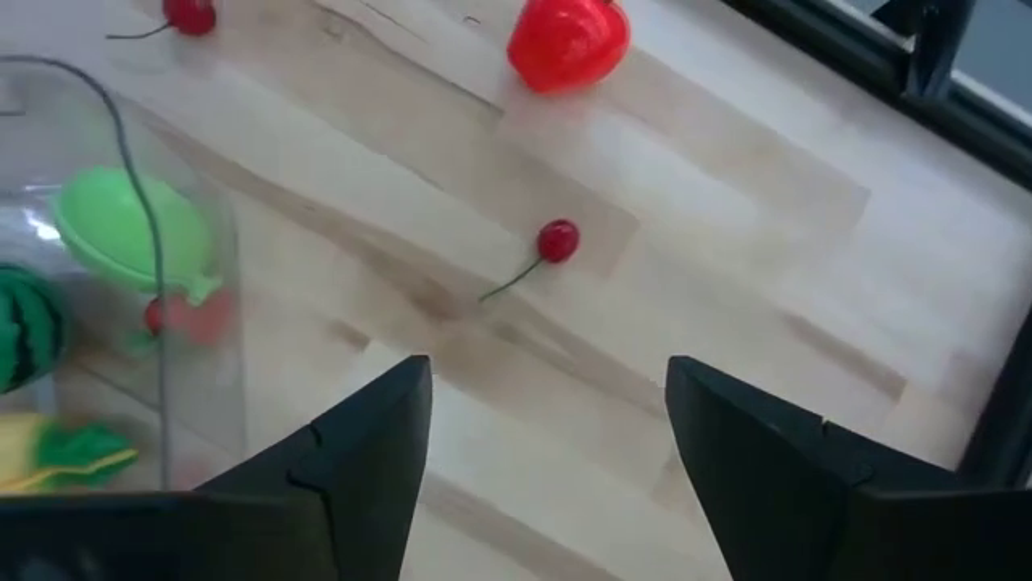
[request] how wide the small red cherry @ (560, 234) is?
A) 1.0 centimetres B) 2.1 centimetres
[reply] B) 2.1 centimetres
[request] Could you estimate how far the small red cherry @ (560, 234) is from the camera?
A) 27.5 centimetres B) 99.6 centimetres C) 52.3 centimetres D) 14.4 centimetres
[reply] A) 27.5 centimetres
